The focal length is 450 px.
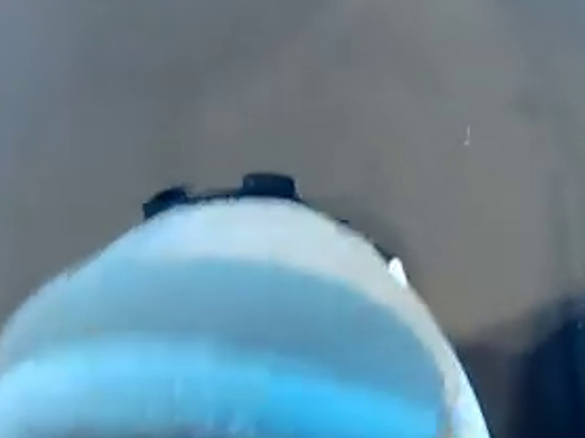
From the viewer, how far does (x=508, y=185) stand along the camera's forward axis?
0.501 feet

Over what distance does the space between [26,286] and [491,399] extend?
0.181 m

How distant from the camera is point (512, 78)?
16.1cm

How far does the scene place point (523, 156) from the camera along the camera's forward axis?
0.508 feet

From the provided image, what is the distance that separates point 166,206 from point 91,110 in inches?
2.20

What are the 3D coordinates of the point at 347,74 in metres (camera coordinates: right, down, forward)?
(0.021, -0.055, 0.162)

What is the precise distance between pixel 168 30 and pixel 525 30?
0.154 m

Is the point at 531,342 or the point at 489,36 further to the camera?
the point at 489,36

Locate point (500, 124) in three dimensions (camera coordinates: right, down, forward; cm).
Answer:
(8.1, -3.9, 15.7)

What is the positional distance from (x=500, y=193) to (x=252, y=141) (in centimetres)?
9.3

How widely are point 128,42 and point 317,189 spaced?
102 mm

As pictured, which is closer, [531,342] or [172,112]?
[531,342]

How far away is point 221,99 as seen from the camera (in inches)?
6.36

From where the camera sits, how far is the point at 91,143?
160 mm

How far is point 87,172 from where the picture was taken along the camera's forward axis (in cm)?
15.8

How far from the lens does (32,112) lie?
6.49 inches

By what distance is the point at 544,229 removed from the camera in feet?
0.490

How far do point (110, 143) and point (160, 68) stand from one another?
0.119 ft

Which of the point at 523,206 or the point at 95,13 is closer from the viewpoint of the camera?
the point at 523,206

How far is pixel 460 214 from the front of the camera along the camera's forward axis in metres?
0.151

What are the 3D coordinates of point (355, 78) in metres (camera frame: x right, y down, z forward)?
(0.024, -0.054, 0.162)
